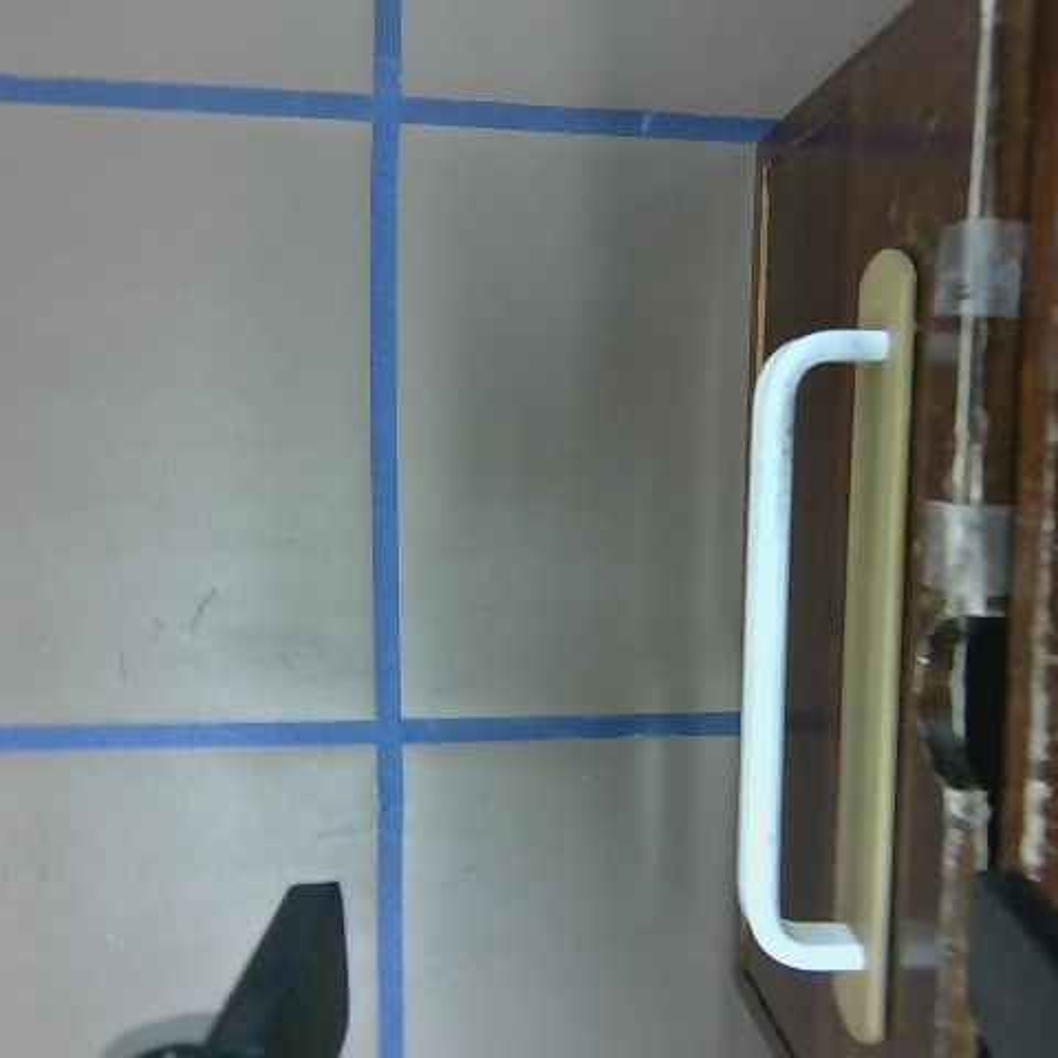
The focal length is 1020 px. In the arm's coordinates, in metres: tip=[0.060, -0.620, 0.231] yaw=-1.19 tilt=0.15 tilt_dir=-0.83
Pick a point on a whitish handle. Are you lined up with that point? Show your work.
Whitish handle: pixel (763, 664)
Going straight down, the gripper lands at: (517, 642)
Error right in the image: about 0.050 m
Error up in the image: about 0.017 m (measured in the arm's xy plane; from this camera angle, the point appears below the landing spot)
Image right, in the arm's axes = (cos(yaw), sin(yaw)) = (cos(-1.19), sin(-1.19)) = (0.372, -0.928)
Image up, in the arm's axes = (-sin(yaw), cos(yaw)) = (0.928, 0.372)
Move = error right * image right + error up * image up = 0.050 * (0.372, -0.928) + 0.017 * (0.928, 0.372) = (0.034, -0.040) m
Goal = tip + move = (0.060, -0.620) + (0.034, -0.040) = (0.094, -0.660) m
Distance to move = sqrt(0.034^2 + (-0.040)^2) = 0.052 m
Lined up (within 0.02 m)? 0.052 >= 0.02, so no
